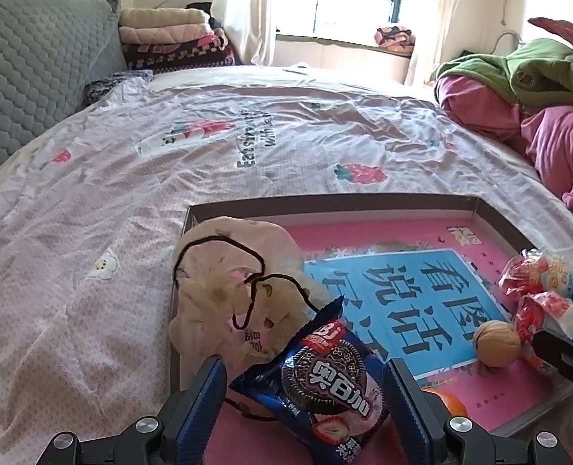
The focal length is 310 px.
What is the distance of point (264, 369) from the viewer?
0.116 metres

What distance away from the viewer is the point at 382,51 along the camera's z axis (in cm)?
244.8

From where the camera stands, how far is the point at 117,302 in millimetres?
190

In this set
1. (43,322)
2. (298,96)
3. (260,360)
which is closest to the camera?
(260,360)

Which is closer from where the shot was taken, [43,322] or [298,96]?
[43,322]

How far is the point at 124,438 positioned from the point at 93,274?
168 mm

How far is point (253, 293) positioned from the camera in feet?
0.479

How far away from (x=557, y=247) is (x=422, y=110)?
557 mm

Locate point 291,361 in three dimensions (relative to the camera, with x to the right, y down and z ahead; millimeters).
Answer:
(1, 52, 118)

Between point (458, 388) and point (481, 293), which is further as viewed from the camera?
point (481, 293)

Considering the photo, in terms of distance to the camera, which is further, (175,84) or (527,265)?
(175,84)

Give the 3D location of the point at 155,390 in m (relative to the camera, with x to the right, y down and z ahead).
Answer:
(-0.074, 0.083, 0.143)

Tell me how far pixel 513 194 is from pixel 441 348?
1.276 ft

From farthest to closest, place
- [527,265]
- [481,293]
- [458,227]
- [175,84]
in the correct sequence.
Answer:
[175,84] → [458,227] → [481,293] → [527,265]

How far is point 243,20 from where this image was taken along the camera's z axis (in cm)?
198.2

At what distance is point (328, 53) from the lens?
2.449 meters

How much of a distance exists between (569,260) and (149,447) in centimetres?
45.9

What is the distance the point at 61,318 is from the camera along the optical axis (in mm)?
159

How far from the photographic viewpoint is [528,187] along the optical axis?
1.329 feet

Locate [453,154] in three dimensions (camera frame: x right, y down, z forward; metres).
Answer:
(0.289, -0.149, 0.479)

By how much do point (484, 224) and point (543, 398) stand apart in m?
0.204

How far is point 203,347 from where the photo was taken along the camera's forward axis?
0.131 m

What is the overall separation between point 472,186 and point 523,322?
308 mm
